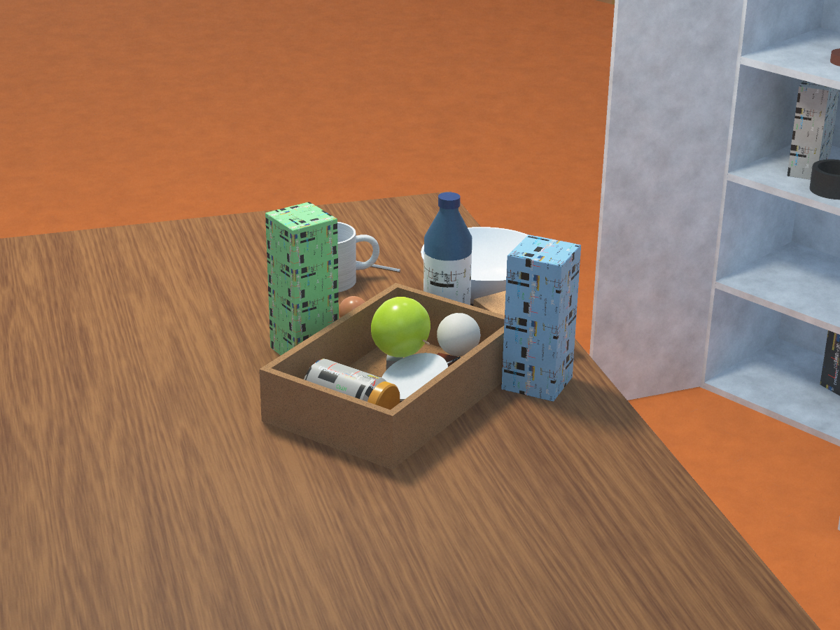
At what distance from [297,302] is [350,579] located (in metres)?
0.484

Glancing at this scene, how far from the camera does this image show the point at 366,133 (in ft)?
15.505

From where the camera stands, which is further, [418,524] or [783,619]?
[418,524]

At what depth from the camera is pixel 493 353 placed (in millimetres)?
1942

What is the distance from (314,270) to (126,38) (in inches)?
153.36

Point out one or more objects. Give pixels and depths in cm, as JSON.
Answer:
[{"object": "ball", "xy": [458, 334], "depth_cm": 193.4}, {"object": "box", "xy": [540, 316], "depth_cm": 189.8}]

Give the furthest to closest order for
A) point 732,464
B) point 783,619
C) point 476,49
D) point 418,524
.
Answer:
1. point 476,49
2. point 732,464
3. point 418,524
4. point 783,619

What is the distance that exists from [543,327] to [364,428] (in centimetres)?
27.6

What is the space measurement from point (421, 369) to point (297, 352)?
0.161 m

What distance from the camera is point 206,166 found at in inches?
175.47

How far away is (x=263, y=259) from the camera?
2324mm

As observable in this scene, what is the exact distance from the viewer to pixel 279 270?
1983 mm

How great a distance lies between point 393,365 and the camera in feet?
6.426

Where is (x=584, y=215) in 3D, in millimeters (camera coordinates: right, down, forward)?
(457, -275, 4156)

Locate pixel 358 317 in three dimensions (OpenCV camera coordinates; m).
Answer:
(-0.083, 0.003, 2.003)

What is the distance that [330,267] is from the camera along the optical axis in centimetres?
198.3

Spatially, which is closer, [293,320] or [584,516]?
[584,516]

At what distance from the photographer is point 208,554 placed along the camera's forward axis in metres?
1.640
